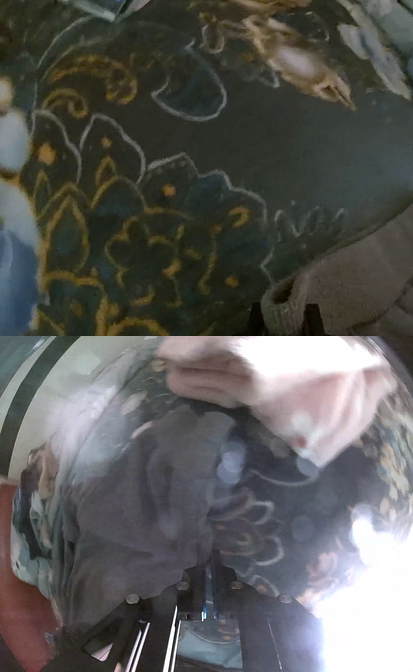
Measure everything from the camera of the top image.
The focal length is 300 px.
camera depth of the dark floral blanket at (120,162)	15.3cm
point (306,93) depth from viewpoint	24.3cm
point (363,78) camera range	30.3cm
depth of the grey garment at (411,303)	16.0cm
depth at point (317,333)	8.1cm
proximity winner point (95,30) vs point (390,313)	point (390,313)
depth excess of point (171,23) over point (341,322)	6.9cm
